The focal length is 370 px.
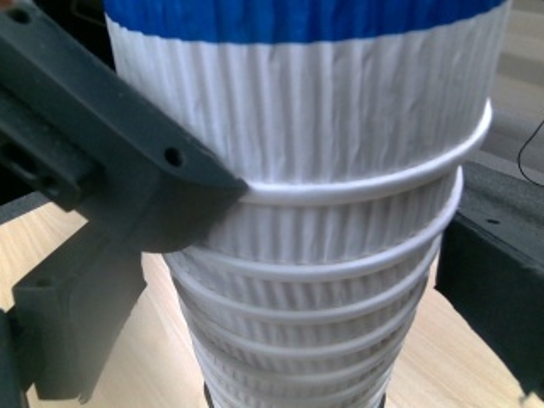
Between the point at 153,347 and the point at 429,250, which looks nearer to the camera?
the point at 429,250

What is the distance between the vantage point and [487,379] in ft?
1.02

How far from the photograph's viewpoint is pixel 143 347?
33.8cm

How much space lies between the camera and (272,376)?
8.1 cm

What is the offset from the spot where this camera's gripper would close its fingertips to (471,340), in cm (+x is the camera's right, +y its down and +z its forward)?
(17.4, 11.6, 22.3)

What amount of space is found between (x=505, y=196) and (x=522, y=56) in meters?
0.49

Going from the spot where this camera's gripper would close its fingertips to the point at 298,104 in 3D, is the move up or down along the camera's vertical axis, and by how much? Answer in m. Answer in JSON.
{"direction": "up", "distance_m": 0.020}

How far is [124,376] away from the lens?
1.047 feet

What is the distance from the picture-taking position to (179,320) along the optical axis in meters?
0.36

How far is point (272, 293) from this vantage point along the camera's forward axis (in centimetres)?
6.1

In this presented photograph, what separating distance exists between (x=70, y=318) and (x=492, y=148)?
1800 millimetres

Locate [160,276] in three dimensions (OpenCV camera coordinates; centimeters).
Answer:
(-12.2, 7.9, 39.9)

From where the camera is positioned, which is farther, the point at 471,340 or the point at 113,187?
the point at 471,340

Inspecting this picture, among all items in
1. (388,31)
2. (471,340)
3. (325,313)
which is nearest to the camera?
(388,31)

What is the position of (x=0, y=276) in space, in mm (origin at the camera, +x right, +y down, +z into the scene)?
(-311, 83, 407)

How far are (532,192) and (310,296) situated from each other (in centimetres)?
167.2

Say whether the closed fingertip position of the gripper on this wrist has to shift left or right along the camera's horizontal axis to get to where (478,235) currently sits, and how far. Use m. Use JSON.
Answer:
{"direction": "right", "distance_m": 0.040}

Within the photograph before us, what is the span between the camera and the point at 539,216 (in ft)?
4.34

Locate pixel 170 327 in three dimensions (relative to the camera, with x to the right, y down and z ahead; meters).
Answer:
(-0.098, 0.119, 0.353)

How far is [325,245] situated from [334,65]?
0.03 m

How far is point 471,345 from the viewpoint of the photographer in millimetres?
332

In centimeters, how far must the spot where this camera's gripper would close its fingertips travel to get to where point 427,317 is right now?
29.8

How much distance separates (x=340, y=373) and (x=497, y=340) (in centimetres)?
3.4

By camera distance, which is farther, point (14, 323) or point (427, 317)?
point (427, 317)

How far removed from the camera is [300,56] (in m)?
0.04

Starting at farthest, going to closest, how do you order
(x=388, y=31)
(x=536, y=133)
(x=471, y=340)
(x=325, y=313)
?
(x=536, y=133), (x=471, y=340), (x=325, y=313), (x=388, y=31)
